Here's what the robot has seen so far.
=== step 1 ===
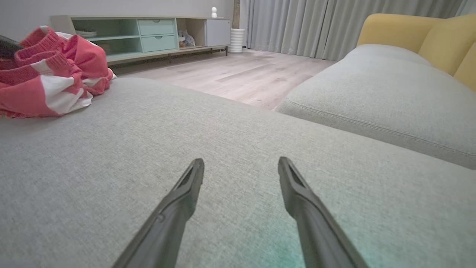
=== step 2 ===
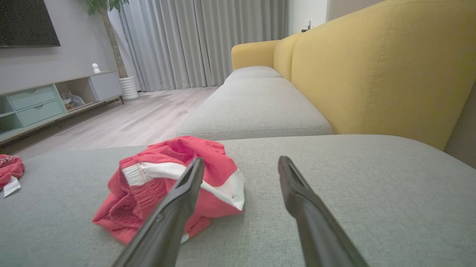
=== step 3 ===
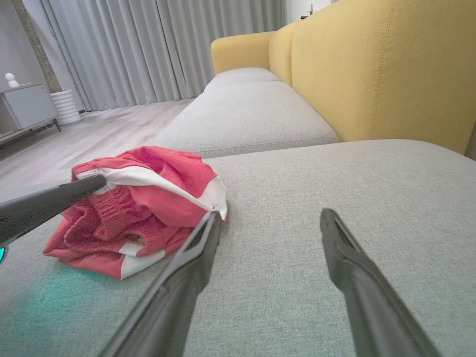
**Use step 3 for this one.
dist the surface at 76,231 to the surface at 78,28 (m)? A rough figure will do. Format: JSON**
{"estimate_m": 4.1}

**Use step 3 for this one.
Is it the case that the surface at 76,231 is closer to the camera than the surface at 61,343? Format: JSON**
{"estimate": false}

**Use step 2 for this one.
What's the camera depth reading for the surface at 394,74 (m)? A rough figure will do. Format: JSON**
{"estimate_m": 0.5}

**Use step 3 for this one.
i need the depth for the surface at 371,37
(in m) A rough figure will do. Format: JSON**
{"estimate_m": 0.5}

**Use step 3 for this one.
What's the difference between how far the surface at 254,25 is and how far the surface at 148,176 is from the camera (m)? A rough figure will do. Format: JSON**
{"estimate_m": 3.1}

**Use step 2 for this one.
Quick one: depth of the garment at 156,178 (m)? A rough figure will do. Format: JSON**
{"estimate_m": 0.2}

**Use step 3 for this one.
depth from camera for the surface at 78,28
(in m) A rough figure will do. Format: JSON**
{"estimate_m": 3.4}

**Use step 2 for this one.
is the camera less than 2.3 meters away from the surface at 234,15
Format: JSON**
{"estimate": false}

